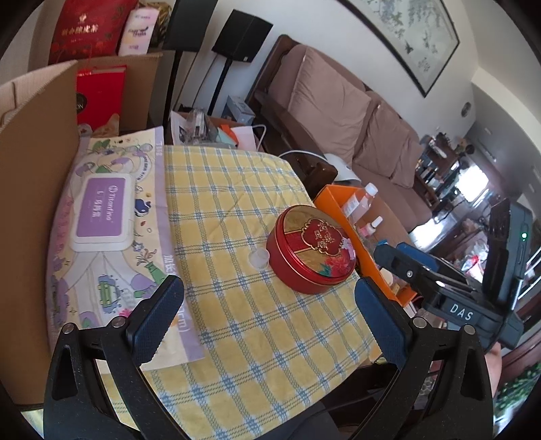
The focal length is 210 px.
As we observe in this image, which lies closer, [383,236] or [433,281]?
[433,281]

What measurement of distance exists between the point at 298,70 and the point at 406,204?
1.199m

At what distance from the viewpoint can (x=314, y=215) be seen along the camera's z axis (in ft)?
0.863

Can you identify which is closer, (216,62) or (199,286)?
(199,286)

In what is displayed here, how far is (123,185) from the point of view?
18.8cm

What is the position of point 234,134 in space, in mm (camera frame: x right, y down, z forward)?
(-126, -306, 714)

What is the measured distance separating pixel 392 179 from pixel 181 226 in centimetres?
172.3

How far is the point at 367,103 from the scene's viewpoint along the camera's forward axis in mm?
988

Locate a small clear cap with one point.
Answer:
(259, 259)

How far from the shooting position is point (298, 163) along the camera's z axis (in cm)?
58.9

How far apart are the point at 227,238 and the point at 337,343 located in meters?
0.183

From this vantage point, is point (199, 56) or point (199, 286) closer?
point (199, 286)

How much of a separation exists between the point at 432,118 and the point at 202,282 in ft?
9.361

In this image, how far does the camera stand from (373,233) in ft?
1.739

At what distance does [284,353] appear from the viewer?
17.6cm

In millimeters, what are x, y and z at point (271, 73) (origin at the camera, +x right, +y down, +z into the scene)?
(12, -718, 861)

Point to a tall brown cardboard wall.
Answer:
(37, 203)

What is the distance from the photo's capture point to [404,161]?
1472mm

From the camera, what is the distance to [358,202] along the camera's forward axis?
1.431 ft
